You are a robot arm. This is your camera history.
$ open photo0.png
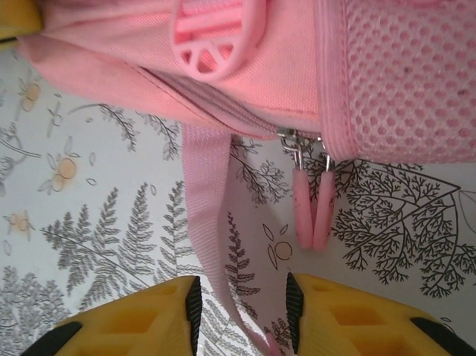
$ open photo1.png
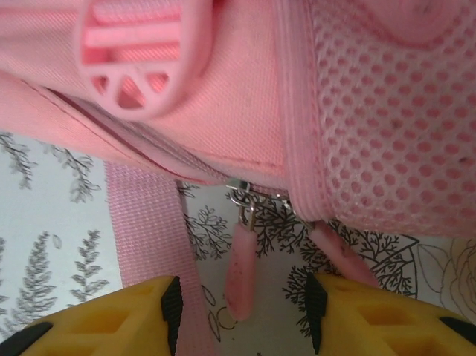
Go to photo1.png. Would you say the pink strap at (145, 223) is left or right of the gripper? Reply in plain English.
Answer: I'd say left.
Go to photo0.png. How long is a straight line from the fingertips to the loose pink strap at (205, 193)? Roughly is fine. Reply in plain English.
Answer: 2 inches in a straight line.
